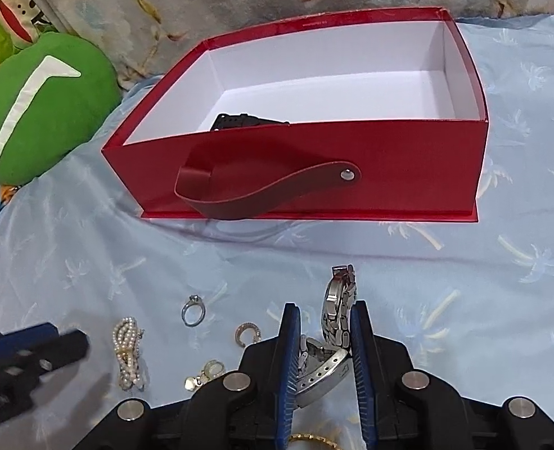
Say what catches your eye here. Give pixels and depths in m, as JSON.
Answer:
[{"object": "red box", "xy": [409, 165], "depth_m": 0.222}, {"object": "silver watch", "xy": [337, 307], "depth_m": 0.123}]

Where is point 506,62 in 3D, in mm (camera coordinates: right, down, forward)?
(293, -218, 349)

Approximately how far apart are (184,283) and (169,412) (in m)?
0.21

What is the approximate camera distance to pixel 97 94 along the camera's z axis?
61.2 cm

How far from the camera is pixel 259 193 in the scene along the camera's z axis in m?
0.24

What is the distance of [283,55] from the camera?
0.43 m

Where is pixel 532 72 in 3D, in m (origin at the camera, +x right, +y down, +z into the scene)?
(0.319, -0.201, 0.327)

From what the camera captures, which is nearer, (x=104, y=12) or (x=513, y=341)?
(x=513, y=341)

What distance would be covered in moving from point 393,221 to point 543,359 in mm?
154

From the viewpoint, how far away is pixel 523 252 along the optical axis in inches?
8.17

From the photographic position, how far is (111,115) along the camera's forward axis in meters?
0.63

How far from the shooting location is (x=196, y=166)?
0.919 ft

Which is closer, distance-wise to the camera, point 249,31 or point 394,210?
point 394,210

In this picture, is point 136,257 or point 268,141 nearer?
point 268,141

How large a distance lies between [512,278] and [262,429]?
0.21 meters

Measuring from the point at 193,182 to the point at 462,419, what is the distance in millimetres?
252

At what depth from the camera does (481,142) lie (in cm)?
18.8

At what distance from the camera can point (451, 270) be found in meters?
0.22
